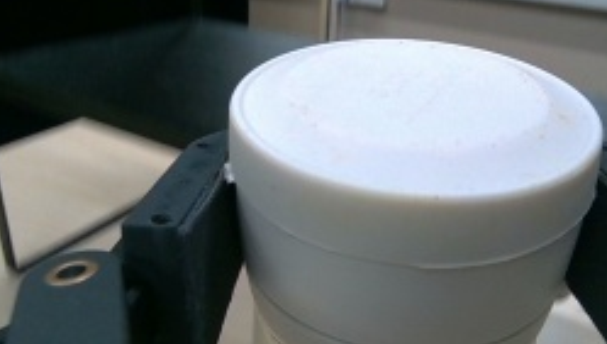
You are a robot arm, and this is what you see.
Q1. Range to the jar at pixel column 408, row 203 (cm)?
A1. 6.4 cm

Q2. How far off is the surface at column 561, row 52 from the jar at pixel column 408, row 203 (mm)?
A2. 1408 mm

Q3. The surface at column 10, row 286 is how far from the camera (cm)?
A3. 40.3 cm

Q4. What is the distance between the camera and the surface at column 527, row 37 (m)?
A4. 1.312 m

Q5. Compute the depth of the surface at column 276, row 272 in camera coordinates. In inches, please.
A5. 3.1 in

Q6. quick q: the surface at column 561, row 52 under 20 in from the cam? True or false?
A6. false

